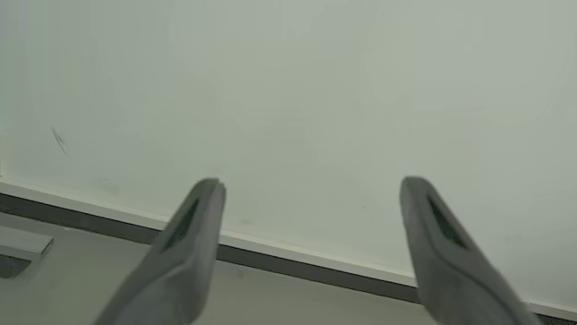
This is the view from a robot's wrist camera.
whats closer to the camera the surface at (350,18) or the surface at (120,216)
surface at (350,18)
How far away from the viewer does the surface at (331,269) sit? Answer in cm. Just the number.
86.0
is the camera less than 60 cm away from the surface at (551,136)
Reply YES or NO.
NO
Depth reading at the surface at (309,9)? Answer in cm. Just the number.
64.9
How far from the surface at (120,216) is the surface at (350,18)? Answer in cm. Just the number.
53.8
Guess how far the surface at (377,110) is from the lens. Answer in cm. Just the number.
71.7
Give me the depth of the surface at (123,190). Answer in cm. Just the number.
80.1
